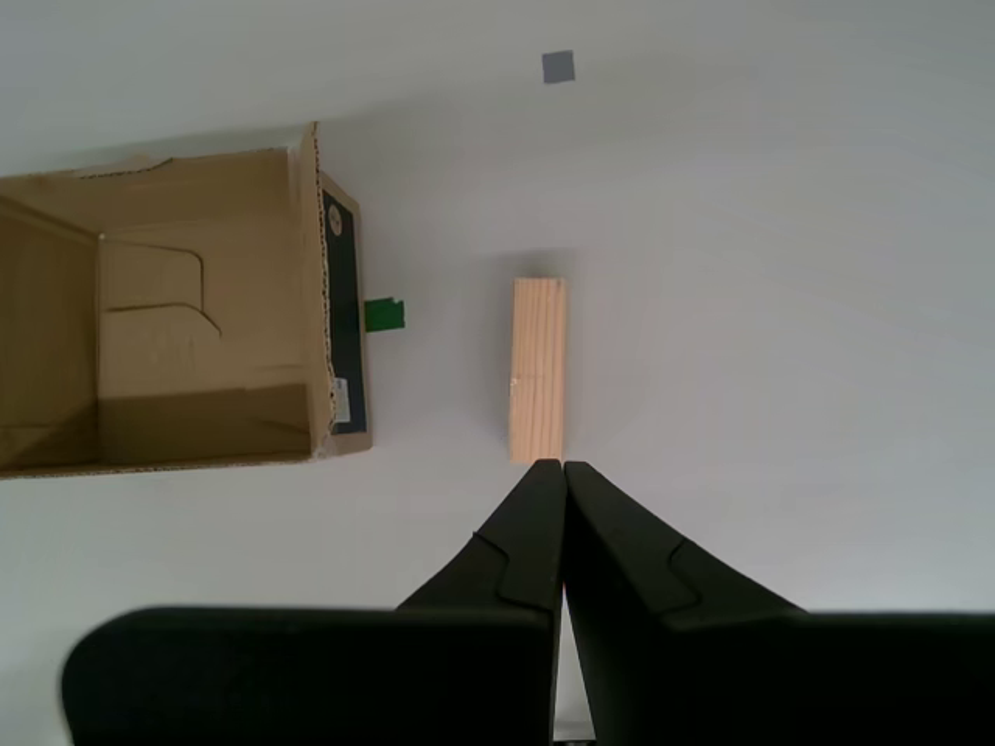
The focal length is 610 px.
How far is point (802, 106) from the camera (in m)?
0.447
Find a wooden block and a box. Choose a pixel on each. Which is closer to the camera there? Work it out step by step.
Wooden block: pixel (540, 299), depth ≈ 41.0 cm
Box: pixel (171, 310), depth ≈ 50.3 cm
Compare the depths: 41.0 < 50.3
Answer: wooden block
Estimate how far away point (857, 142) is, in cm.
44.2
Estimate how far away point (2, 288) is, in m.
0.429
